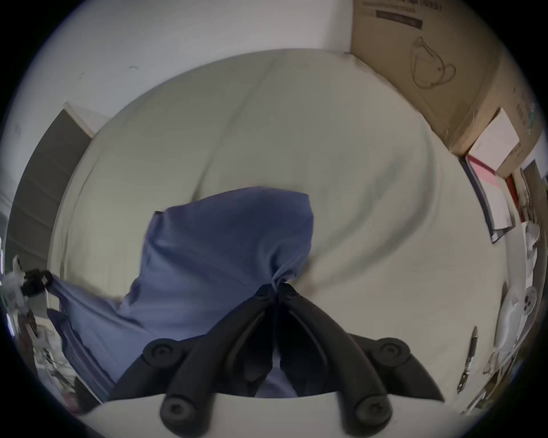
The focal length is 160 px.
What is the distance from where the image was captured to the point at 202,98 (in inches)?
9.56

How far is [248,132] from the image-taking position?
0.584ft

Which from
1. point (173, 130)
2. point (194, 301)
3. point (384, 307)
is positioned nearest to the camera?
point (384, 307)

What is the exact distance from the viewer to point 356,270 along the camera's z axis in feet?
0.367

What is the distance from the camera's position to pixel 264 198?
139mm

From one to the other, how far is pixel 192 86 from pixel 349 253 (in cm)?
49.8

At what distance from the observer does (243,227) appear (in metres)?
0.136

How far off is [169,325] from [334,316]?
0.161 metres

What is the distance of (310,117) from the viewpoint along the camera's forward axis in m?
0.181

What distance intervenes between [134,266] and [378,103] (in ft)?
1.392

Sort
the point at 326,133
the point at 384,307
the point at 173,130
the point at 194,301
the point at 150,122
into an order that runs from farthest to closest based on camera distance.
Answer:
1. the point at 150,122
2. the point at 173,130
3. the point at 326,133
4. the point at 194,301
5. the point at 384,307

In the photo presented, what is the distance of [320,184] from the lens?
142mm

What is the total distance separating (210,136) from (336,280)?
0.707 ft

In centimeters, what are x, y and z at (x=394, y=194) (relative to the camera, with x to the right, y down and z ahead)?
(12.0, -2.5, 13.1)

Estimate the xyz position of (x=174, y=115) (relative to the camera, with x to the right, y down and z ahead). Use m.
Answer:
(-0.194, -0.202, 0.234)

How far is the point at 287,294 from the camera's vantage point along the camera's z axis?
8.8 centimetres

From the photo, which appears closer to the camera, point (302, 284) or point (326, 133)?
point (302, 284)

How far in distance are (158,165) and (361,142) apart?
26.4 cm

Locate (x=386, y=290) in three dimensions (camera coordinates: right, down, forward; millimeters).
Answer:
(91, 57, 102)

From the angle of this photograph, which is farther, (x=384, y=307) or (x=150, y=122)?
(x=150, y=122)

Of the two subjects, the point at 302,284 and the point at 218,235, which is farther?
the point at 218,235

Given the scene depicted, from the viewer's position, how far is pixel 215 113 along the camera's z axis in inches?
8.22

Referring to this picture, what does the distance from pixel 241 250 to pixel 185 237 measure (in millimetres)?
59
